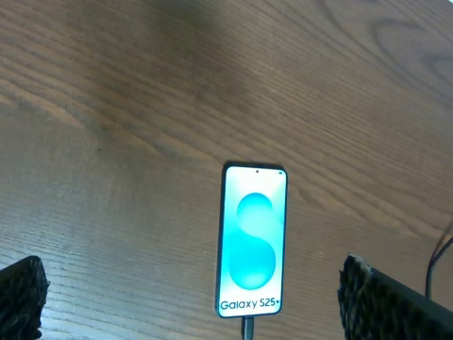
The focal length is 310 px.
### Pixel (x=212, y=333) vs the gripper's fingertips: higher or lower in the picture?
Lower.

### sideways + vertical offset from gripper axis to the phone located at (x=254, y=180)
Right by 2.3 inches, down by 3.2 inches.

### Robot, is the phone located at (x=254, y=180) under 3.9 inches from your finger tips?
No.

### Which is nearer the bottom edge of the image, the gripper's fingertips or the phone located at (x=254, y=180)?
The gripper's fingertips.

